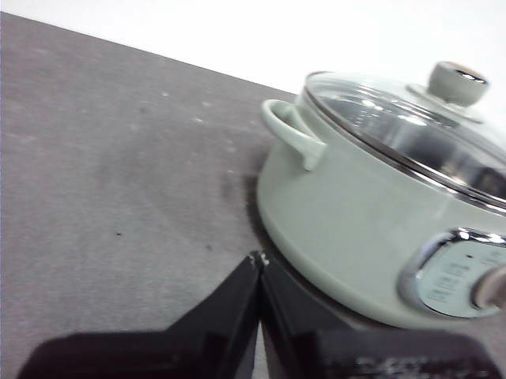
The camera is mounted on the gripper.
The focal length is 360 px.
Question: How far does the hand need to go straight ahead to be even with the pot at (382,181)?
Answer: 10.9cm

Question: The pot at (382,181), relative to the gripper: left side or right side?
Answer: right

